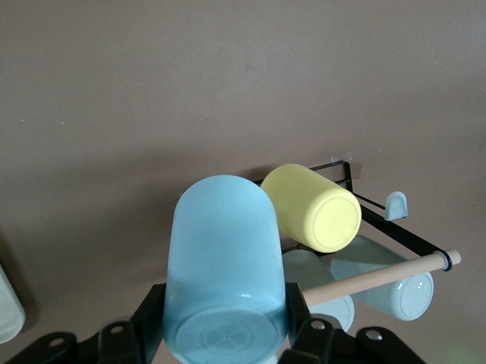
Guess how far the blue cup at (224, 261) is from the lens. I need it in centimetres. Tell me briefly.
The blue cup at (224, 261) sits 13.3 cm from the camera.
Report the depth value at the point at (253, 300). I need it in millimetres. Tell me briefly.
Measured from the camera, the point at (253, 300) is 122 mm away.
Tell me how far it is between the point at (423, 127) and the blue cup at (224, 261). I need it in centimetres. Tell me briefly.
Between the point at (423, 127) and the blue cup at (224, 261), the distance is 41.5 cm.
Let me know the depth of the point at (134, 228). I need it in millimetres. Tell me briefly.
The point at (134, 228) is at a depth of 381 mm.
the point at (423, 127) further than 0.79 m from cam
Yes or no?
No.
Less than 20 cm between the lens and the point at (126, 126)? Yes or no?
No.
